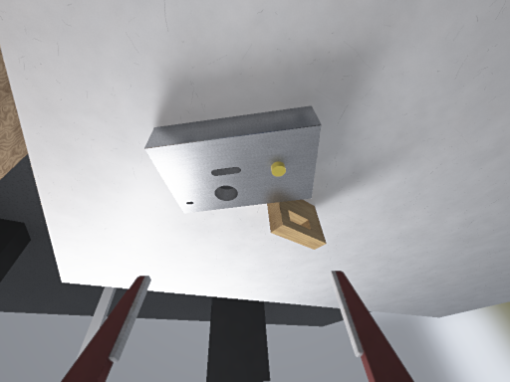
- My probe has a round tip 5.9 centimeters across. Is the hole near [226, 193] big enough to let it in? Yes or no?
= no
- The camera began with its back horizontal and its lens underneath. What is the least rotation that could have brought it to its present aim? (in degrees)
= 48
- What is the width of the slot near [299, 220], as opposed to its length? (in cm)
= 1.9
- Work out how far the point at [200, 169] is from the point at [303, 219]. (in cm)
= 17.7
